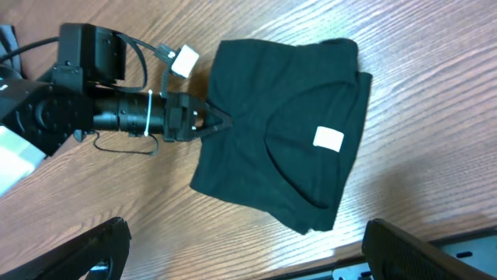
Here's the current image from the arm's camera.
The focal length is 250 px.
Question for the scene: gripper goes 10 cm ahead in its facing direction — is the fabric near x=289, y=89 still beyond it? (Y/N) Y.
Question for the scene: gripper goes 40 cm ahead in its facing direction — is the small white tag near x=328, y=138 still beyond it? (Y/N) N.
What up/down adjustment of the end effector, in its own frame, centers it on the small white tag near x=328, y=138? It's 7 cm down in the gripper's frame.
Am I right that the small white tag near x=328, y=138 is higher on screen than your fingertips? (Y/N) Y.
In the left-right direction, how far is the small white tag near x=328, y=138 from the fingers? Estimate: 11 cm right.
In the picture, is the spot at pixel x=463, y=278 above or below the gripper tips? In the picture, the spot at pixel x=463, y=278 is below the gripper tips.
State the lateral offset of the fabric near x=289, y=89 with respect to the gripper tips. Approximately 6 cm right.
